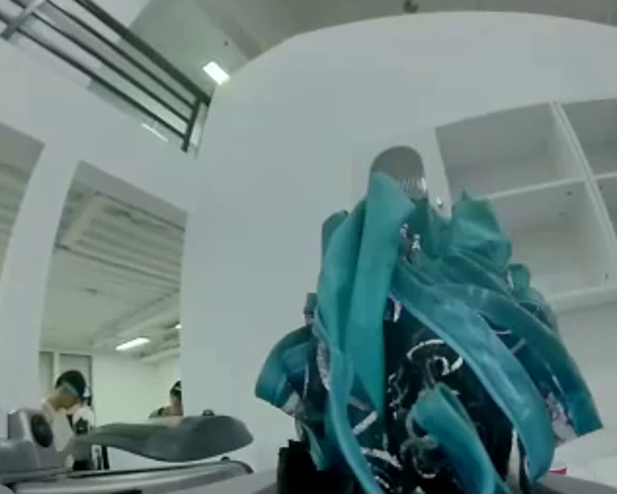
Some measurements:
Q1. For this image, determine the depth of pixel column 194, row 412.
A1. 1.60 m

Q2. Does pixel column 149, row 153 lie beyond 1.1 m of the camera? Answer yes or no.
A2. yes

Q3. So how far is pixel column 565, row 166 from pixel column 141, row 247?
A3. 3.37 m

Q4. Checking: how far is pixel column 141, row 247 from my camera right now?
A4. 3.02 m

Q5. the camera and pixel column 194, row 96 less than 2.1 m apart? Answer yes or no.
A5. no

